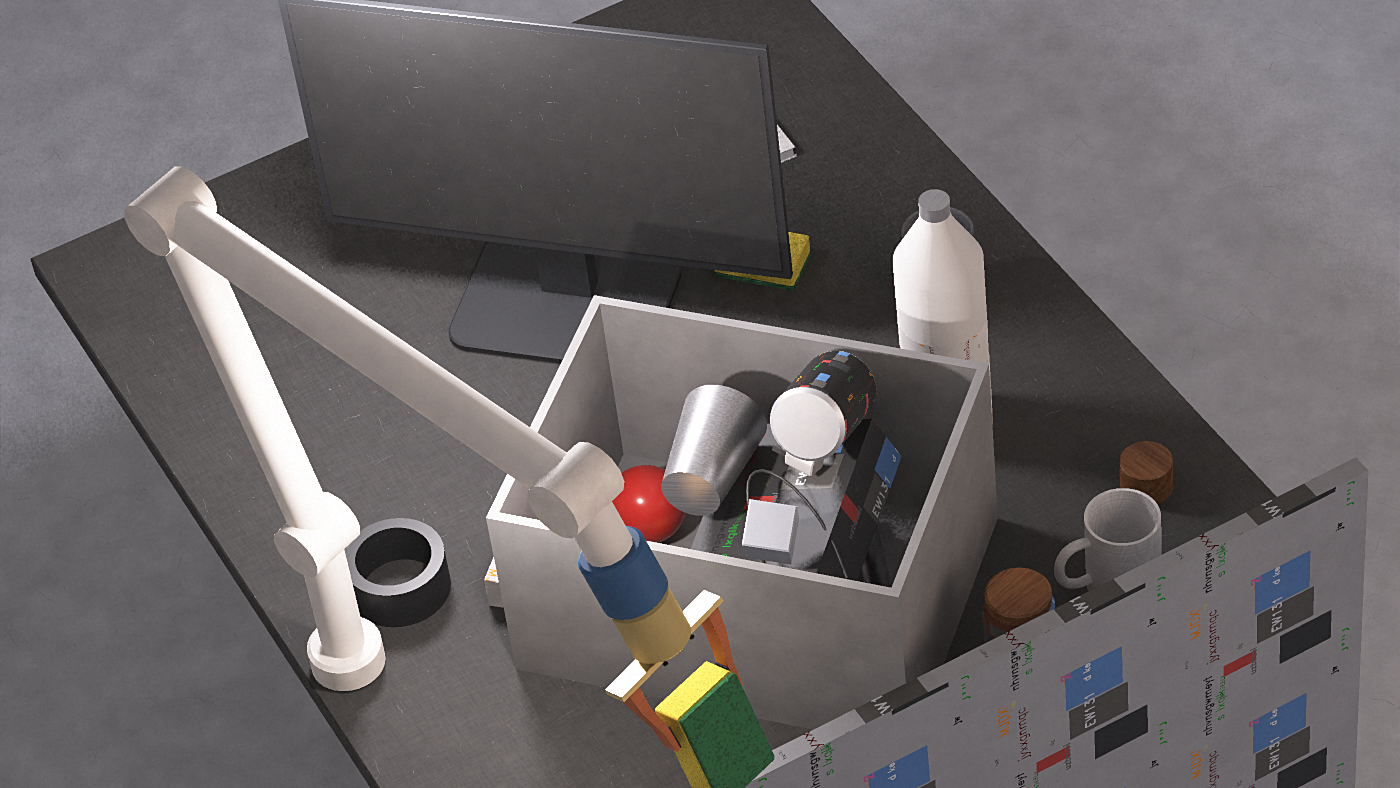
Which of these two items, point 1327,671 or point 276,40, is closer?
point 1327,671

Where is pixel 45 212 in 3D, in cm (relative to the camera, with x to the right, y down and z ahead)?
(-87.7, -24.3, 530.8)

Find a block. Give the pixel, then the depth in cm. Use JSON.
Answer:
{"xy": [770, 531], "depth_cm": 366.3}

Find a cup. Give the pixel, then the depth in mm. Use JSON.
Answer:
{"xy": [711, 447], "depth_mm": 3758}

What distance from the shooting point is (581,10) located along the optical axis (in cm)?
549.2

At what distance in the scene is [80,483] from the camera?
4.955m

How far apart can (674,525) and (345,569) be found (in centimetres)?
34.4

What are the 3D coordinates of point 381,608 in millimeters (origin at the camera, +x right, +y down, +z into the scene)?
(-311, 210, 3872)

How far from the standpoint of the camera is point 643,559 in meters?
3.320

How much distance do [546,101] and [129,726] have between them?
111.8cm

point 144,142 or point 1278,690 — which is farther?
point 144,142

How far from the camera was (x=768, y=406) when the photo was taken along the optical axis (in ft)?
12.768

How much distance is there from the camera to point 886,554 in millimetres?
3893

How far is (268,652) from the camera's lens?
4.733 m

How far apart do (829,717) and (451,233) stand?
0.732 m

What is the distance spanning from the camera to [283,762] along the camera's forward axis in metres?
4.614

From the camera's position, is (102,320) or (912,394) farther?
(102,320)

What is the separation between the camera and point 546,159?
4.020 metres

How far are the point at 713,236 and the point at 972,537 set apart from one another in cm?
44.5
